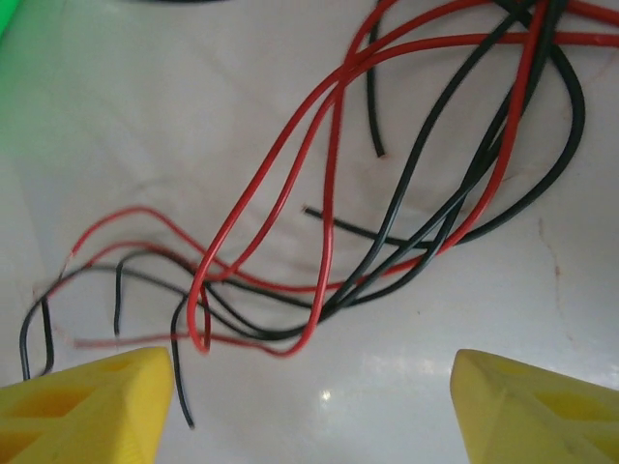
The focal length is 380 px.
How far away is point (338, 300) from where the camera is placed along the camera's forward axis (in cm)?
16.9

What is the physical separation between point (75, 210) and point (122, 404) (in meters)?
0.274

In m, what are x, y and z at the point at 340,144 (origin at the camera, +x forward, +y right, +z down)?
(0.161, 0.014, -0.037)

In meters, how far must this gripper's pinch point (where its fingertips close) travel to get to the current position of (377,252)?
0.068

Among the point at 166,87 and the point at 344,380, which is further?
the point at 166,87

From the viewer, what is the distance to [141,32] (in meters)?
0.220

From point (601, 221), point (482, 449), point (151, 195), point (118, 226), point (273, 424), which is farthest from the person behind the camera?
point (118, 226)

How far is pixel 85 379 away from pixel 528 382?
0.087 m

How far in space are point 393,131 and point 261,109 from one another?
0.222ft

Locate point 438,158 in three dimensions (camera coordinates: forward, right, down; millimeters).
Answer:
(140, 48, -27)

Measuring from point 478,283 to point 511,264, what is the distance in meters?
0.014

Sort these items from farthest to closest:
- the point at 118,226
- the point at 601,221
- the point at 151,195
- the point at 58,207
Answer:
the point at 58,207, the point at 118,226, the point at 151,195, the point at 601,221

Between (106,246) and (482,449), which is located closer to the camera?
(482,449)

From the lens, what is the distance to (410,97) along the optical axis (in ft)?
0.467

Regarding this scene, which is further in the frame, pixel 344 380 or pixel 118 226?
pixel 118 226

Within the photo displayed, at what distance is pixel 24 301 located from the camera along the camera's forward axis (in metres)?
0.385

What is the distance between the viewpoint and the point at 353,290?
165 millimetres

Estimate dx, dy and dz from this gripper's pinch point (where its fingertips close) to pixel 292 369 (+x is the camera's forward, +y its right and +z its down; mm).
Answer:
(104, -9, 38)

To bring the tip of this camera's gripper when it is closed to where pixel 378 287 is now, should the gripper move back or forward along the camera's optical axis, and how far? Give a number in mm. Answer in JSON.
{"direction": "forward", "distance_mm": 68}

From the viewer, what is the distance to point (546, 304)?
128mm

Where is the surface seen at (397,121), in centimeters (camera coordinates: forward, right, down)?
(14.6, 3.5, -4.3)

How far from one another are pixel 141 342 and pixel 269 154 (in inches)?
7.35

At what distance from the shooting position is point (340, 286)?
166mm

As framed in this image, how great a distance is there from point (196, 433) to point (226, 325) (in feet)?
0.311

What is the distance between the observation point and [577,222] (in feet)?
0.393

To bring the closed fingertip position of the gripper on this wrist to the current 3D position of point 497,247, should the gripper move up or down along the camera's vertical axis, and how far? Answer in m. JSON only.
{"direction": "up", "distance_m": 0.028}

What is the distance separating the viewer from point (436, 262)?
0.482 ft
